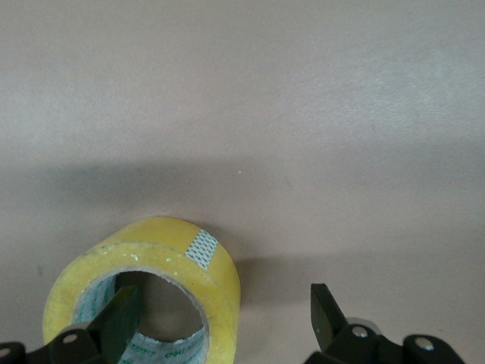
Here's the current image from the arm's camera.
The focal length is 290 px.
The arm's lateral step to align the jaws with the tape at (170, 248) is 2.8 centimetres to the left.
The camera is separated from the tape at (170, 248) by 15.6 centimetres.
In the wrist view, the vertical jog that puts the tool tip in line with the tape at (170, 248) is 2.6 centimetres up.
